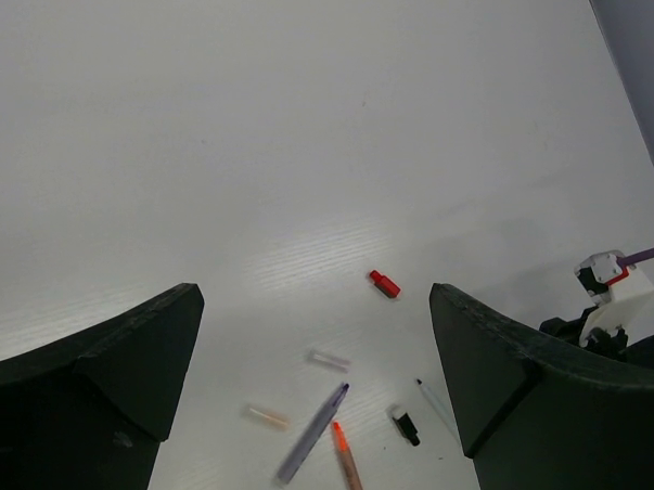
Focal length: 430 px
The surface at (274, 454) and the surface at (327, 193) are 251 mm apart.
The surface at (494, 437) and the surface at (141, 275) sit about 333 mm from each other.
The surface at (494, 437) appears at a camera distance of 94 mm.
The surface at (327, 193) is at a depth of 438 mm.
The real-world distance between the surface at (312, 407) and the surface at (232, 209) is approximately 199 mm.
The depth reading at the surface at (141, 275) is 363 mm.
